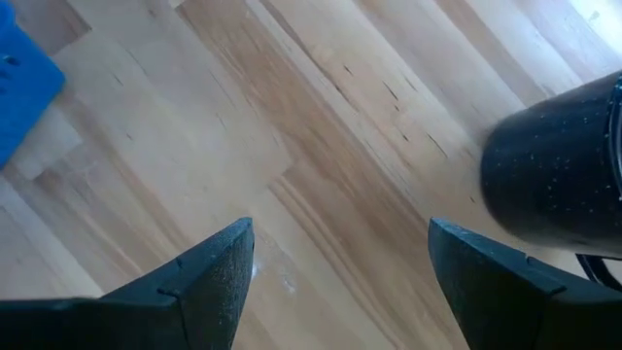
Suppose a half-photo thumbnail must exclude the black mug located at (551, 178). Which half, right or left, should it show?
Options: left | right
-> left
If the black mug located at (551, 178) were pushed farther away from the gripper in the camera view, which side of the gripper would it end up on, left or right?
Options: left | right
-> right
